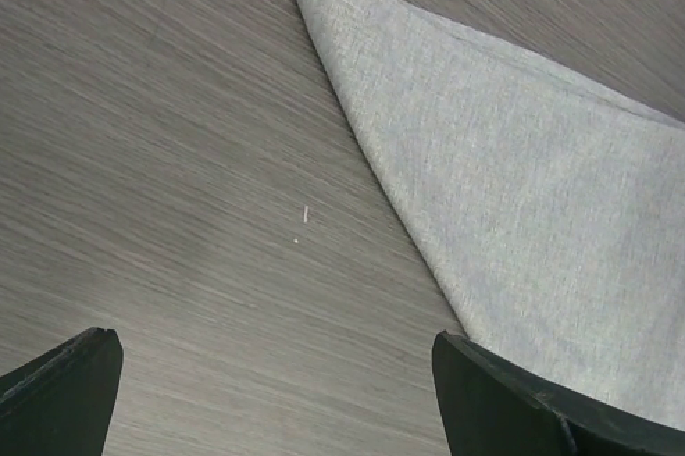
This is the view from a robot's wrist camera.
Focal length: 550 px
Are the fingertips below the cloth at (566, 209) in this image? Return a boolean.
True
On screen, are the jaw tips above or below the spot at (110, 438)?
Above
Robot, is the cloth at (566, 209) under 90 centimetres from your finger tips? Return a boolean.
True
